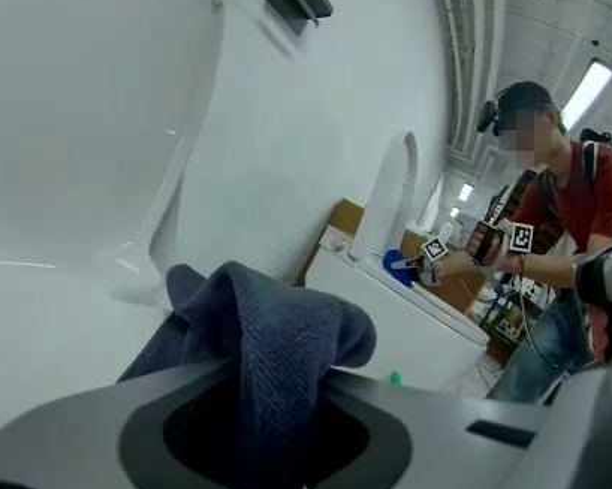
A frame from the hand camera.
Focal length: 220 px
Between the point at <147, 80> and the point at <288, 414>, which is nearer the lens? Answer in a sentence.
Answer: Of the point at <288, 414> and the point at <147, 80>, the lower depth value goes to the point at <288, 414>.
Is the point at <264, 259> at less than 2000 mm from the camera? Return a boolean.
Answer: true
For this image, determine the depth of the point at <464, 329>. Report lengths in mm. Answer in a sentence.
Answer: From the viewpoint of this photo, the point at <464, 329> is 581 mm away.
